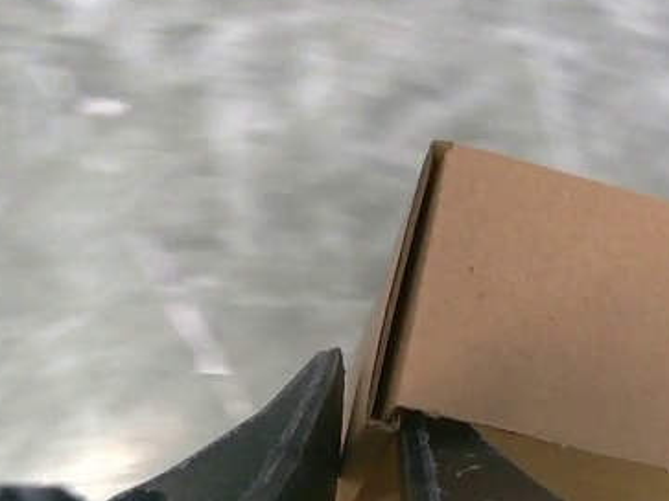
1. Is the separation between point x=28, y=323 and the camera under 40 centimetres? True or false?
True
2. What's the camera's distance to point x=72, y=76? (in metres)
0.223 metres
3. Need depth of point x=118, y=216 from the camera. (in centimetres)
21.0 centimetres
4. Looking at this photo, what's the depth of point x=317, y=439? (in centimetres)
10.3 centimetres
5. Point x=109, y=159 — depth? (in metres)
0.215 metres
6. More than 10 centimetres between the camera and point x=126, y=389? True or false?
True
